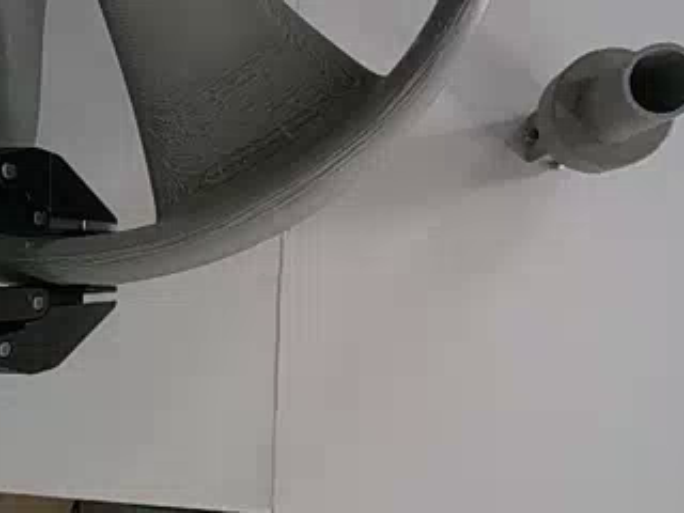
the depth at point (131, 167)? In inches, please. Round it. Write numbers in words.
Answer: fourteen inches
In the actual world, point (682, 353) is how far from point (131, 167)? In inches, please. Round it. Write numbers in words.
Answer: seventeen inches
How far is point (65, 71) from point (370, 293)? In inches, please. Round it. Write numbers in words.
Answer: twelve inches
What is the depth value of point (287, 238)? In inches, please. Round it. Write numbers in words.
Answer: fourteen inches
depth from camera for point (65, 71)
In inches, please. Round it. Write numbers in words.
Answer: fourteen inches
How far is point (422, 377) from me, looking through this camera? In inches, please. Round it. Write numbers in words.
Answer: fourteen inches
